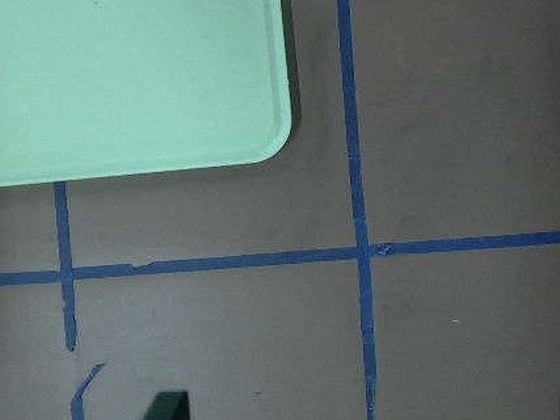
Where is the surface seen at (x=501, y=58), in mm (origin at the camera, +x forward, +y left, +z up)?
(473, -178, 122)

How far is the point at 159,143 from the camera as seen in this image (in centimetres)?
50.0

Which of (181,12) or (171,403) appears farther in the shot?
(181,12)

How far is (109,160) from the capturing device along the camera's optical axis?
50.5 cm

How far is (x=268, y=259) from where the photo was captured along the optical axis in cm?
50.2

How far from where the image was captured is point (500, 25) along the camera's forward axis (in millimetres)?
471

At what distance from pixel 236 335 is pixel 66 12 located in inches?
11.65

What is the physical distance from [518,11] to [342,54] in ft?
0.475

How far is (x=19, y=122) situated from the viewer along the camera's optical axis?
1.669 ft

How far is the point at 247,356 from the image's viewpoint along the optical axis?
1.669 feet

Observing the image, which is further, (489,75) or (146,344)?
(146,344)

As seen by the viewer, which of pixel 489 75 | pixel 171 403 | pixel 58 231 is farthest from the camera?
pixel 58 231

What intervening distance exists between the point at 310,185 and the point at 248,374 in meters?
0.163

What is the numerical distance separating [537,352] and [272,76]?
31.1 centimetres

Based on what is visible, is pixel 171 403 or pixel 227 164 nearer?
pixel 171 403

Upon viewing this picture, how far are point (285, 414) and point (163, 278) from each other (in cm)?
15.0

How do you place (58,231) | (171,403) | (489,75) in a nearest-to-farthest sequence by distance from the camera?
(171,403) → (489,75) → (58,231)

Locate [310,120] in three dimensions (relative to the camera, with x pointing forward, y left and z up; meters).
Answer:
(0.490, -0.024, 0.073)

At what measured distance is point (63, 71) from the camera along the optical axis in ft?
1.649

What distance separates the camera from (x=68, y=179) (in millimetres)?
504

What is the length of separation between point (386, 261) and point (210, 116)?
0.607 ft

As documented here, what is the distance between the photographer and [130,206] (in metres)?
0.507

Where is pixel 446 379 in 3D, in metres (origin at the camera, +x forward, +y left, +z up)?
(0.496, -0.136, -0.139)
